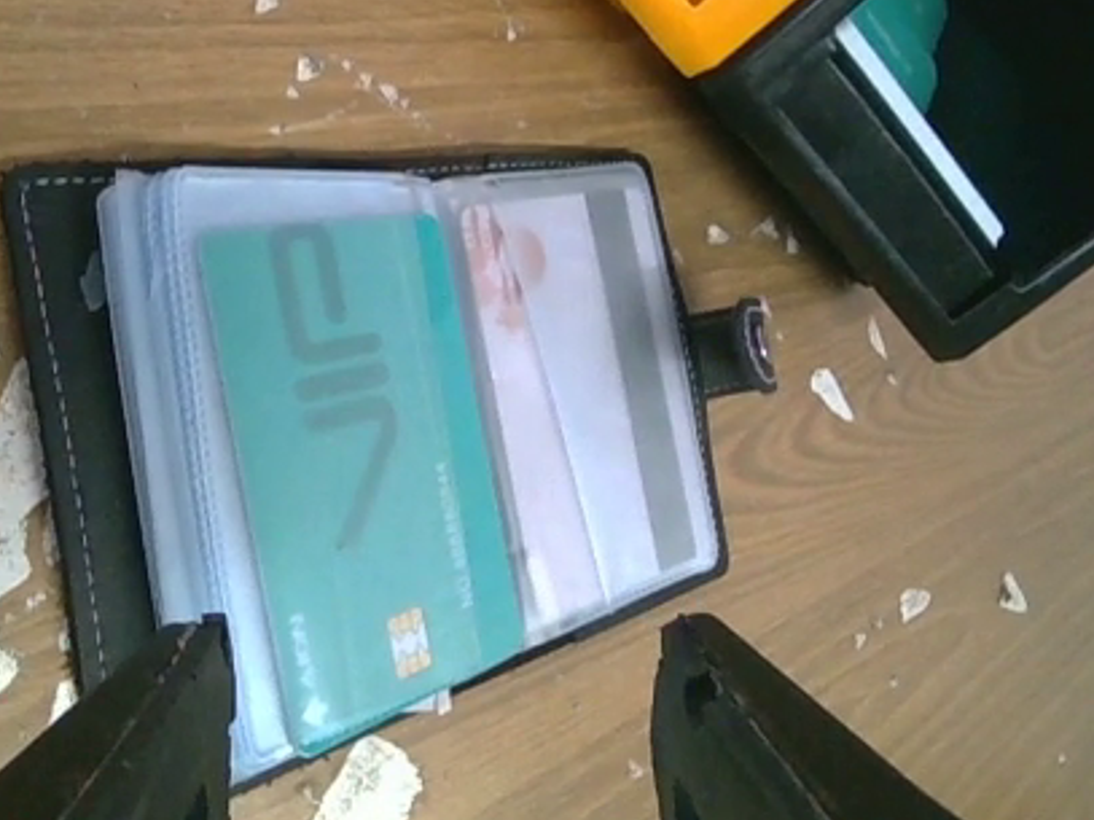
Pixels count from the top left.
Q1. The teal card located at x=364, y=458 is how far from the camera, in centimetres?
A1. 18.2 cm

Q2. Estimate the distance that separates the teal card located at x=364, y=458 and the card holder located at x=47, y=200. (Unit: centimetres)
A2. 6.7 cm

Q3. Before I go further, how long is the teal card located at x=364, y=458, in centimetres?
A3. 8.3 cm

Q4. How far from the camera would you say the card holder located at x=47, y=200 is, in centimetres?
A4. 16.5 cm

